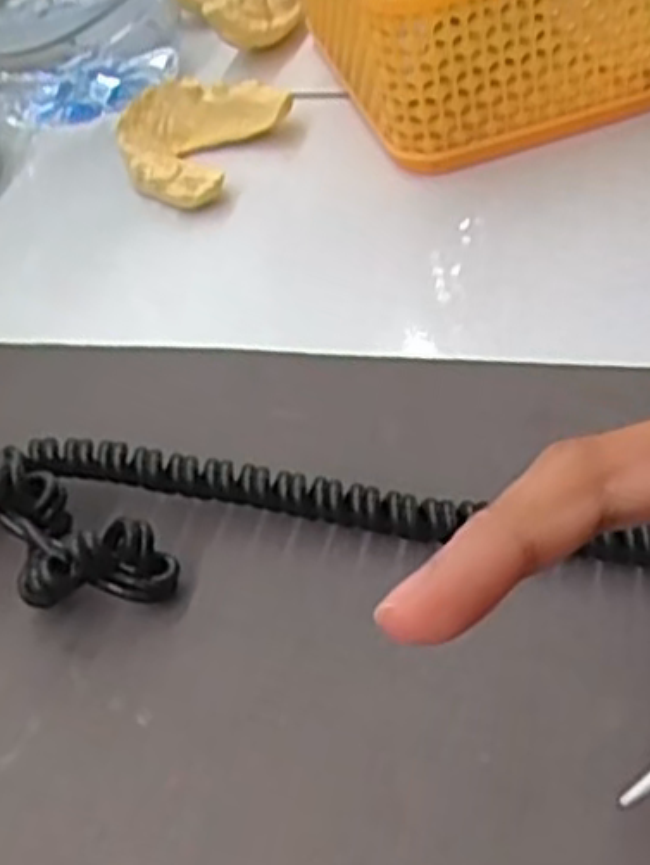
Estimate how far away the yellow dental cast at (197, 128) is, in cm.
35.5
